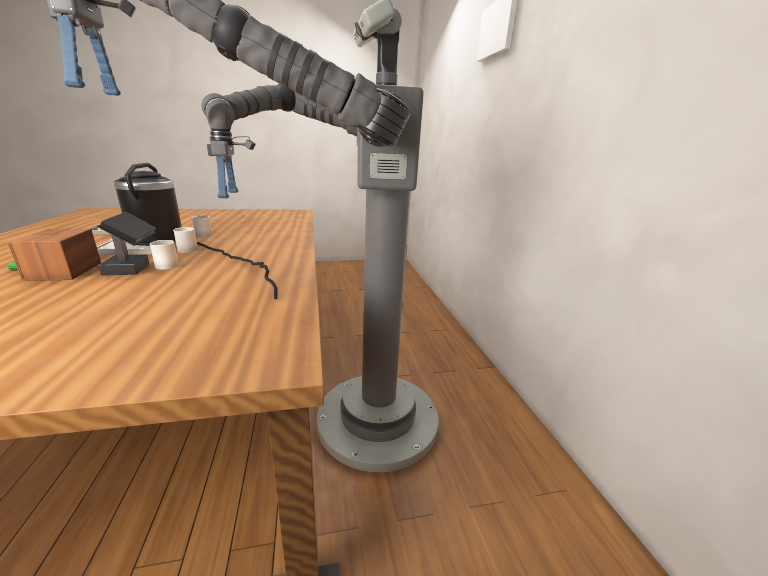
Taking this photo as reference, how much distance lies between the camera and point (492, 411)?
1.640 metres

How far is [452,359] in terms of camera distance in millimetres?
2027

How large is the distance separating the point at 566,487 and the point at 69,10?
193.2 cm

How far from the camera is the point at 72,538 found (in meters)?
1.053

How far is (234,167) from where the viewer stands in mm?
3094

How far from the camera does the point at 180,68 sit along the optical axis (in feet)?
9.003

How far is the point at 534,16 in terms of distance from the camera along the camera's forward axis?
152.8cm

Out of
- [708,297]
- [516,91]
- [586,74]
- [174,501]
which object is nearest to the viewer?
[708,297]

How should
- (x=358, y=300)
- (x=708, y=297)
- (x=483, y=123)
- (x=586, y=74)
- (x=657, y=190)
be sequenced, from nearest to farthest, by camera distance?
1. (x=708, y=297)
2. (x=657, y=190)
3. (x=586, y=74)
4. (x=483, y=123)
5. (x=358, y=300)

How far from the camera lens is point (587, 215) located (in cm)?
128.0

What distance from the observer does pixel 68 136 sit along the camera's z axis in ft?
9.085

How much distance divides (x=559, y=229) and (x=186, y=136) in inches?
119.49

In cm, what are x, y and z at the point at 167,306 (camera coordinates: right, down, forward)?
(-56.8, 4.9, 90.0)

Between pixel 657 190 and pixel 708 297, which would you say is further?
pixel 657 190

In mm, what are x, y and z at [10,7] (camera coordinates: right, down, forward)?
(-2640, -1982, 2423)

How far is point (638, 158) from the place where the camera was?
1073 mm

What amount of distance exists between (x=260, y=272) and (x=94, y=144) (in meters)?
2.816

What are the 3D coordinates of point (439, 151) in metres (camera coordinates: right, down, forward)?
(0.437, -1.075, 2.699)

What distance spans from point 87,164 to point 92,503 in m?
2.875

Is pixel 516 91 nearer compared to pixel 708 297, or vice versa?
pixel 708 297

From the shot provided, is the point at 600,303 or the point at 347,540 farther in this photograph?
the point at 600,303

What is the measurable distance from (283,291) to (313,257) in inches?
13.22

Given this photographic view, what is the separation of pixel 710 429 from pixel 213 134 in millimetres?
1656
